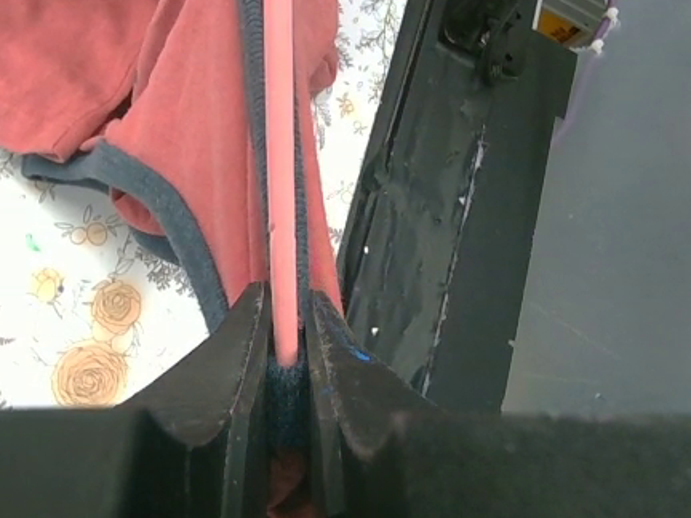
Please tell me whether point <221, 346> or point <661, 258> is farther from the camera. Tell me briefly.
Point <661, 258> sits farther back.

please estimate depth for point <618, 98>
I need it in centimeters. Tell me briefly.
It's 51.4 centimetres away.

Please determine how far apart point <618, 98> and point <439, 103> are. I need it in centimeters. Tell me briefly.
Roughly 16.5 centimetres.

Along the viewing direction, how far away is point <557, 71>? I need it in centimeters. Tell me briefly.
Around 49.6 centimetres.

